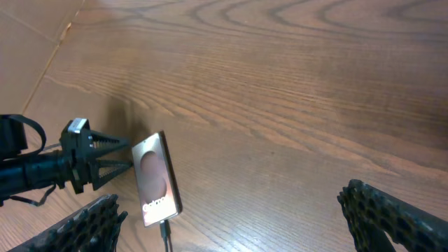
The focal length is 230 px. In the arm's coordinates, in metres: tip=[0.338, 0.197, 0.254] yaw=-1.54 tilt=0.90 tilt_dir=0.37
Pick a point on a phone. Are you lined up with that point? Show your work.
Phone: at (161, 205)
Where the gripper would land if lowered vertically: (295, 218)
Gap right in the picture ≈ -0.223 m
Gap up in the picture ≈ 0.021 m
Picture right, in the arm's axes = (cos(yaw), sin(yaw)) = (cos(-1.54), sin(-1.54)) = (0.031, -1.000)
Picture up, in the arm's axes = (-sin(yaw), cos(yaw)) = (1.000, 0.031)
Move = gap right · picture right + gap up · picture up = -0.223 · (0.031, -1.000) + 0.021 · (1.000, 0.031) = (0.014, 0.224) m
New position = tip + move = (0.338, 0.197) + (0.014, 0.224) = (0.352, 0.421) m
Length of the move = √(0.014² + 0.224²) = 0.224 m
Lined up (within 0.02 m)? 0.224 ≥ 0.02, so no
